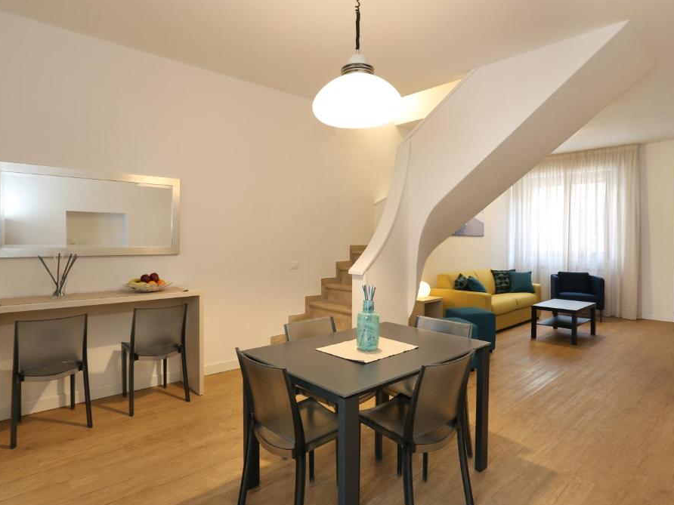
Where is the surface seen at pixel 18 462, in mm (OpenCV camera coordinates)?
(-1901, 1254, 2476)

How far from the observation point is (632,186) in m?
6.78

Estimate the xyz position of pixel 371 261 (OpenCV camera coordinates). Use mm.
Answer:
(309, 83, 3826)

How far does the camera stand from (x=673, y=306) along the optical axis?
667 centimetres

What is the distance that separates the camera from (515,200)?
27.2 ft

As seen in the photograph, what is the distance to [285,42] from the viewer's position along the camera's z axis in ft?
11.0

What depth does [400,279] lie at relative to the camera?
422 centimetres

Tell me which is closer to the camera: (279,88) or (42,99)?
(42,99)

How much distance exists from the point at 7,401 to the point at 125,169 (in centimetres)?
196

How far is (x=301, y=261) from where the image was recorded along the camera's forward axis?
15.6 feet

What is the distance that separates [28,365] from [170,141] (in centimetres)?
208

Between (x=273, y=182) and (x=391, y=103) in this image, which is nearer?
(x=391, y=103)

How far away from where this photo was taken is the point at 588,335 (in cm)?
586

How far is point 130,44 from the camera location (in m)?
3.46

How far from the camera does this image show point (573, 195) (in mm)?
7421

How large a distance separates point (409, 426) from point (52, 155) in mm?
3202

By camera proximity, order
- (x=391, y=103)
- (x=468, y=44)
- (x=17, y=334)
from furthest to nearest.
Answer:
1. (x=468, y=44)
2. (x=17, y=334)
3. (x=391, y=103)

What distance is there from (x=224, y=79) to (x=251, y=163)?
83 centimetres

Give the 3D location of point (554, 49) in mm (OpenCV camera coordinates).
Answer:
(1714, -1604, 3387)

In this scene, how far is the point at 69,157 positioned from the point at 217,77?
1.54 meters

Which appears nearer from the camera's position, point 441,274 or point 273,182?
point 273,182

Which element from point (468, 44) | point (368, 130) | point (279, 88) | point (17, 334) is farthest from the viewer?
point (368, 130)

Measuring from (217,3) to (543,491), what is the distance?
138 inches
